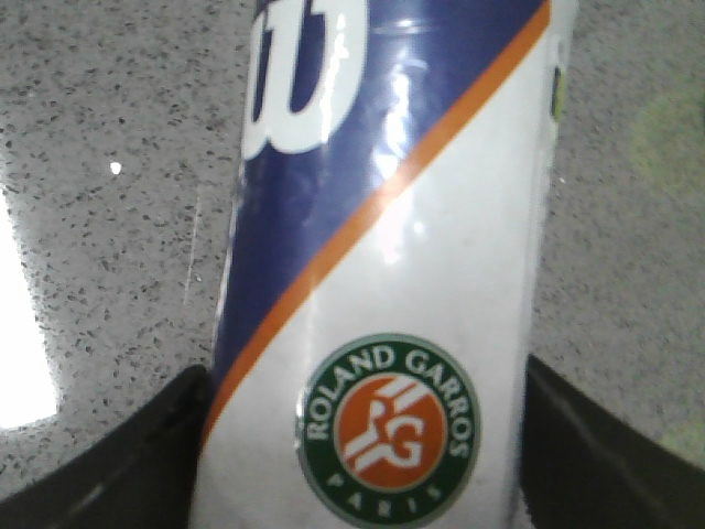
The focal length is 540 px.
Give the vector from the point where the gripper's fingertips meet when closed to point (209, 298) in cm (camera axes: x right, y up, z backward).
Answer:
(-5.9, 1.3, -10.1)

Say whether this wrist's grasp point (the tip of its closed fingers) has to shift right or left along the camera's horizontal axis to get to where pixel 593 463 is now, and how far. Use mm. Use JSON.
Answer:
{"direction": "right", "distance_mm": 32}

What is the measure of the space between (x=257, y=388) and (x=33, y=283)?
147 millimetres

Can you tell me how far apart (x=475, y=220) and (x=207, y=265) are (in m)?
0.15

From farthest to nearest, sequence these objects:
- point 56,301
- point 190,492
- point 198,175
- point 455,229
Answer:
point 198,175 → point 56,301 → point 455,229 → point 190,492

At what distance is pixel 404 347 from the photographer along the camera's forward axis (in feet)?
0.29

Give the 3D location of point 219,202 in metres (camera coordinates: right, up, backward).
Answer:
(-0.053, 0.020, -0.224)

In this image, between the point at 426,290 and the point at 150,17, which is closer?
the point at 426,290

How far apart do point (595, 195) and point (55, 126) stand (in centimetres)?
26.0

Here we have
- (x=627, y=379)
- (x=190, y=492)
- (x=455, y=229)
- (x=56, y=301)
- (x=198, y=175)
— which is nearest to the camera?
(x=190, y=492)

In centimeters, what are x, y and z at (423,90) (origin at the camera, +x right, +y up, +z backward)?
(1.2, 2.7, -9.0)

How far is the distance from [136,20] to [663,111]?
0.945 feet

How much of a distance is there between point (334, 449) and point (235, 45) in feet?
0.65

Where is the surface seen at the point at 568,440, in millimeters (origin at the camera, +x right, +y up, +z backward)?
(34, -29, -84)

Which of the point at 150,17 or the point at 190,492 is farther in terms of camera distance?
the point at 150,17

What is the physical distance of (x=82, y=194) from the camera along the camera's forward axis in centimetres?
20.7

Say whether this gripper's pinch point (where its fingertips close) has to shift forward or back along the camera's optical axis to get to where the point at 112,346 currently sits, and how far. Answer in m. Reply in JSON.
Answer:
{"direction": "forward", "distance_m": 0.088}

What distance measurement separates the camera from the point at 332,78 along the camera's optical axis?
0.09m

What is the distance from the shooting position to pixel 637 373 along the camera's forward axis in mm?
290

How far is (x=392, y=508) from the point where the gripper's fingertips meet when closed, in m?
0.03

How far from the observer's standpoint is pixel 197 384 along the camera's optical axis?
101mm

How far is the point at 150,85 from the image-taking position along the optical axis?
221 mm

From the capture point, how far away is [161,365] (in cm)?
20.9

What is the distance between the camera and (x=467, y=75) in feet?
0.30

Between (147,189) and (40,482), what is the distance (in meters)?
0.16

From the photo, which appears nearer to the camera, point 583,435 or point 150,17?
point 583,435

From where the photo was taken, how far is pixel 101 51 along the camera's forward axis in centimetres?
21.6
